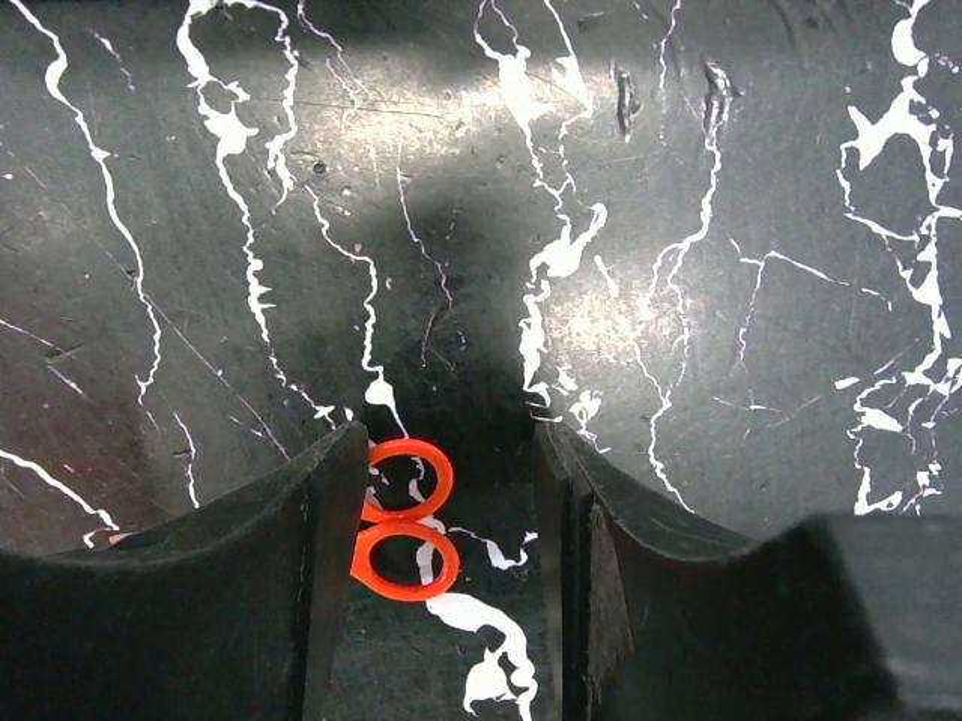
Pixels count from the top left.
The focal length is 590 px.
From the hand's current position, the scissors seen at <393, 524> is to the left.
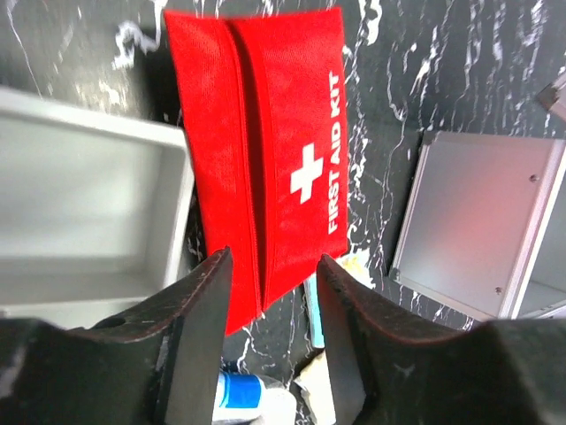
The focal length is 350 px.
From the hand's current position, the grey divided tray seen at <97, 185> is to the left.
